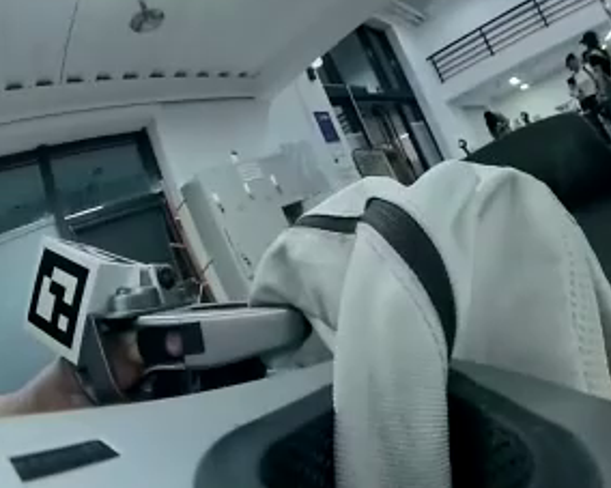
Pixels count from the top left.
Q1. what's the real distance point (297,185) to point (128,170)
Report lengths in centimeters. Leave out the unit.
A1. 165.8

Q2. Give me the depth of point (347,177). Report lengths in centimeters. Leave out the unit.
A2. 431.8

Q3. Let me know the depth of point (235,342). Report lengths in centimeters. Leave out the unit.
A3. 19.8

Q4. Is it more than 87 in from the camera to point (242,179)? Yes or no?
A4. Yes

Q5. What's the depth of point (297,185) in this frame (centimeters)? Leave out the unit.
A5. 318.0

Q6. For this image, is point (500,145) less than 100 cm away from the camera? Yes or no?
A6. Yes

